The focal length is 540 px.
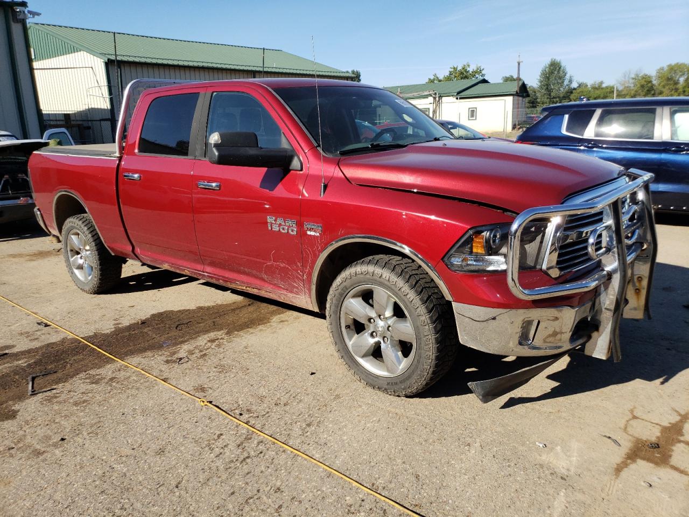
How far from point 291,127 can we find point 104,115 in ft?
70.8

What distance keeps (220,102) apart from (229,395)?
2.17 metres

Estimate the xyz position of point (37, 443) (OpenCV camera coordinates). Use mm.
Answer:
(-1650, 995, 2914)

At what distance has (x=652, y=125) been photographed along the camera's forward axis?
7.71 m

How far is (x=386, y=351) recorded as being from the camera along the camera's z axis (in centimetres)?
321

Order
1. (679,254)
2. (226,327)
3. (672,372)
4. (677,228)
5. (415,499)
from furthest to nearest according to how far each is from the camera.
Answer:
(677,228) > (679,254) > (226,327) > (672,372) > (415,499)

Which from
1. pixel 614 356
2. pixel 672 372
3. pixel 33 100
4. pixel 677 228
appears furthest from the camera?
pixel 33 100

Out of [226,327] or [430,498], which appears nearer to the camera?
[430,498]

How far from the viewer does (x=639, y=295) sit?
3.29 metres

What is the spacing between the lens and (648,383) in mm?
3336

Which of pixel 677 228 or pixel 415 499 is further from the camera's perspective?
pixel 677 228

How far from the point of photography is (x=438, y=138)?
4.23 meters

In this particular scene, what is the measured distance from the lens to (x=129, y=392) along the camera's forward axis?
3.44m

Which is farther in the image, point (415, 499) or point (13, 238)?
point (13, 238)

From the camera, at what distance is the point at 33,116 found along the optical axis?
690 inches

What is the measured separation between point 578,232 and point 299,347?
2113 millimetres

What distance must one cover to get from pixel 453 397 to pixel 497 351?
586mm

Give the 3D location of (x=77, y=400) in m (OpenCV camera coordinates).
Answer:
(-1.66, 0.88, 3.37)

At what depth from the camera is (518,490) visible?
2.43 meters

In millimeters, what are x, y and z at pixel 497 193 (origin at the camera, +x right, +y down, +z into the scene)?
(785, -333, 2777)

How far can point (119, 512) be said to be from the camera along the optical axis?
238 cm

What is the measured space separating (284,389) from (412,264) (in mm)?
1156

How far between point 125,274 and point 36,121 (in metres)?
14.4
